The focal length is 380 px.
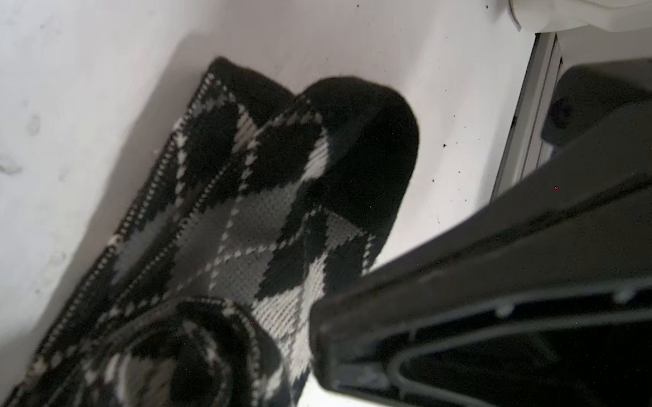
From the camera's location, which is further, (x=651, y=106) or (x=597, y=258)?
(x=651, y=106)

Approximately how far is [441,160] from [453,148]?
0.061 feet

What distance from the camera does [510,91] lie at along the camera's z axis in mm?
337

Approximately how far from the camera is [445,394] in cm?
7.7

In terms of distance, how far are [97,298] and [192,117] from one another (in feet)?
0.15

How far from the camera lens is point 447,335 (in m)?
0.07

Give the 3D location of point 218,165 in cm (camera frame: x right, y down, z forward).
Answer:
(-2.8, -0.9, 9.6)

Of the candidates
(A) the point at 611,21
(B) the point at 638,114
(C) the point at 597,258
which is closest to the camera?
(C) the point at 597,258

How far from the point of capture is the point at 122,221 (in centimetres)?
8.4

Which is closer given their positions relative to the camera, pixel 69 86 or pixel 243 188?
pixel 69 86

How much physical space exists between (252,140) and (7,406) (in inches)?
3.08

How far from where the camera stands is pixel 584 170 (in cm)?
7.9

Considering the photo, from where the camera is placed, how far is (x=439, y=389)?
7.6 cm

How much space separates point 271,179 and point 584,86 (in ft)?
0.26

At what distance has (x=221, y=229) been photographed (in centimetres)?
9.4

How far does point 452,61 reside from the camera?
0.811 ft

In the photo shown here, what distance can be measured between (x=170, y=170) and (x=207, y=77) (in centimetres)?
2.5

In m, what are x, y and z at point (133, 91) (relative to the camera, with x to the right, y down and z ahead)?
(-0.046, -0.025, 0.087)

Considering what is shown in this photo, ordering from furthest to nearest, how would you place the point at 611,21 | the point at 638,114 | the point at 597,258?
the point at 611,21, the point at 638,114, the point at 597,258

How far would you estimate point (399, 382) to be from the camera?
0.240 feet

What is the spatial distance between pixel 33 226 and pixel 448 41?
0.23 m

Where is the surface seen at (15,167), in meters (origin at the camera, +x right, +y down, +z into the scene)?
(-0.061, -0.007, 0.066)

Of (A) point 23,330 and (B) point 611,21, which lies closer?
(A) point 23,330
